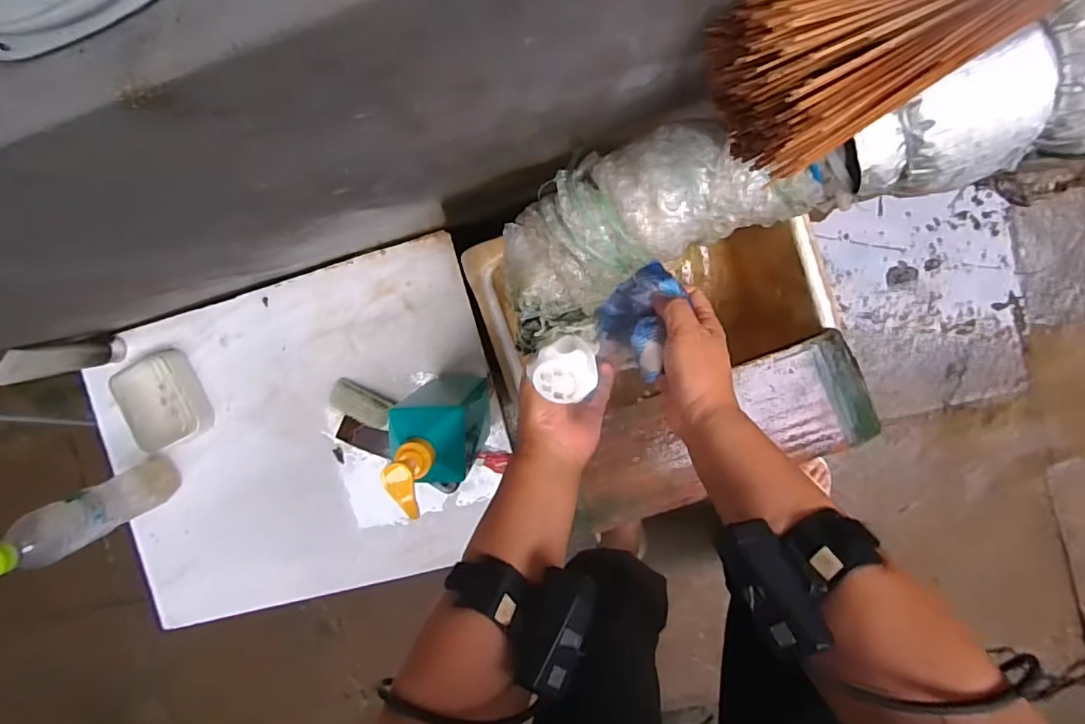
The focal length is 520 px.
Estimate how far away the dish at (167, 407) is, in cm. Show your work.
Edge pixels: (142, 356), (183, 440)
Real span: about 13.4 cm
Span in pixels = sqrt((183 - 142)^2 + (440 - 356)^2) = 93 px
Distance from the camera = focal length * real span / span in pixels = 520 * 13.4 / 93 = 74.9 cm
